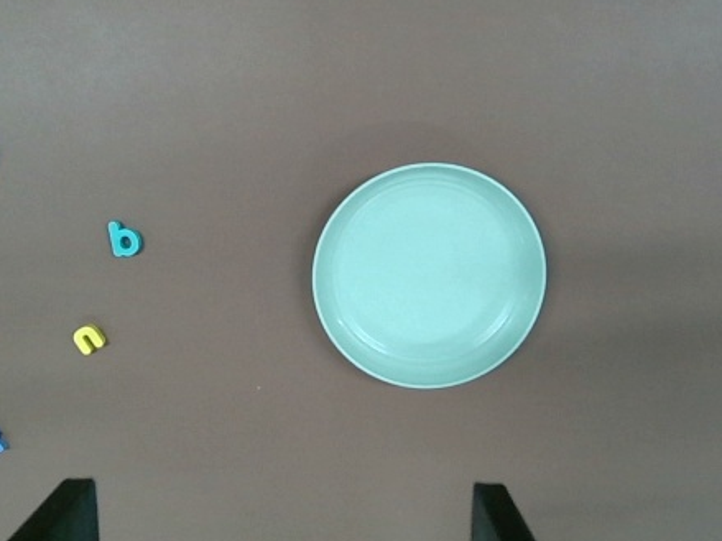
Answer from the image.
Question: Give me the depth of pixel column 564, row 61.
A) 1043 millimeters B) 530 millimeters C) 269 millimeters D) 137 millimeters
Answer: B) 530 millimeters

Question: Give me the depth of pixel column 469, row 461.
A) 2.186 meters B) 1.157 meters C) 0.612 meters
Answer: C) 0.612 meters

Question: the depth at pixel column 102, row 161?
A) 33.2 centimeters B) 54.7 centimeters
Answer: B) 54.7 centimeters

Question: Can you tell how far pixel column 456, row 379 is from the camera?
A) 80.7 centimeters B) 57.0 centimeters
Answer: B) 57.0 centimeters

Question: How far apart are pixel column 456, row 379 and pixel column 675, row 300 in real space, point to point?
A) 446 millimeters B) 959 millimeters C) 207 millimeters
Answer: C) 207 millimeters

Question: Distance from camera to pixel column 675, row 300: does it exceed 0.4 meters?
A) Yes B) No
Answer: A) Yes

